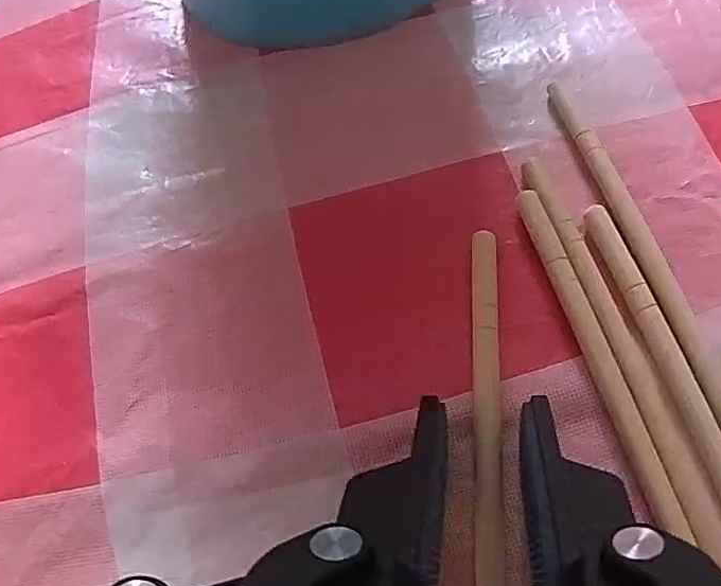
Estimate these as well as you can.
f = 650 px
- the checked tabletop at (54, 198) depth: 171 millimetres
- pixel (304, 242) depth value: 155 millimetres
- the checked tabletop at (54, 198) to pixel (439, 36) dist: 121 millimetres
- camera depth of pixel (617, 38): 171 millimetres
